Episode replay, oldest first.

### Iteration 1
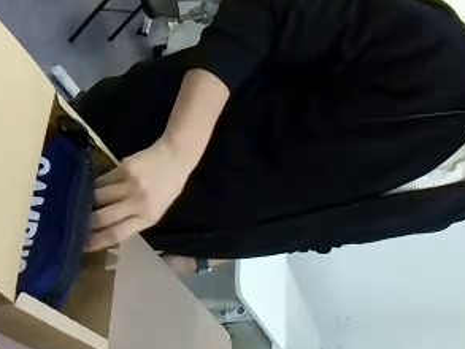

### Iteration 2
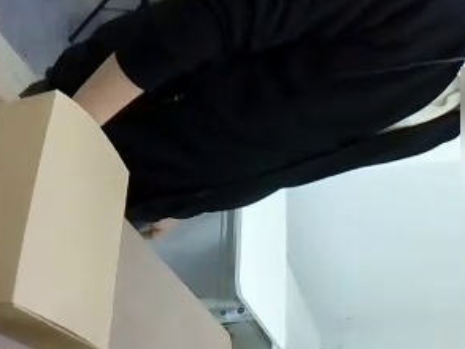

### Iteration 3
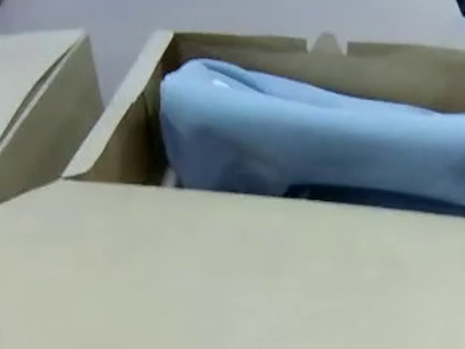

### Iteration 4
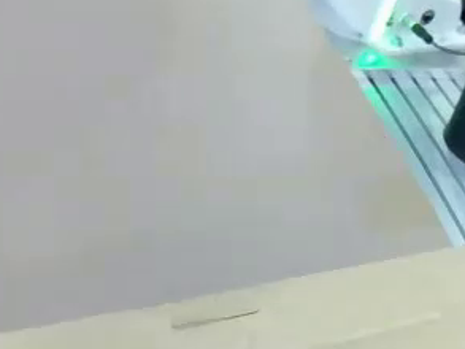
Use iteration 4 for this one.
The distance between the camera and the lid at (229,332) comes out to 6 in.
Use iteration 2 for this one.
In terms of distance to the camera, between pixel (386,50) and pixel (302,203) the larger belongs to pixel (302,203).
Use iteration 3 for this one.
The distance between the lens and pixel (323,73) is 16 in.
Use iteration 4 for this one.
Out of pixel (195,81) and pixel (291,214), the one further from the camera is pixel (195,81).
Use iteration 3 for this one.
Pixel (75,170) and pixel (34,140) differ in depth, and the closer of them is pixel (75,170).
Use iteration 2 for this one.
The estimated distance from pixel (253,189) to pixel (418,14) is 15 in.
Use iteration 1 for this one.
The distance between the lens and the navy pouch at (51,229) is 23 in.
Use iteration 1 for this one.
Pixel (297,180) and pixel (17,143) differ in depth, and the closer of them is pixel (17,143).
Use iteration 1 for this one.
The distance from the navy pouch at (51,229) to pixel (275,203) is 15 in.
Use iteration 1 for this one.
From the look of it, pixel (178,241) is 38 in from the camera.
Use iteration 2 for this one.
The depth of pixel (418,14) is 29 in.
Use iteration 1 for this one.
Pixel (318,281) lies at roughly 145 in from the camera.
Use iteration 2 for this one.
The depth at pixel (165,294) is 40 in.
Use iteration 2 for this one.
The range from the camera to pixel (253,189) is 37 in.
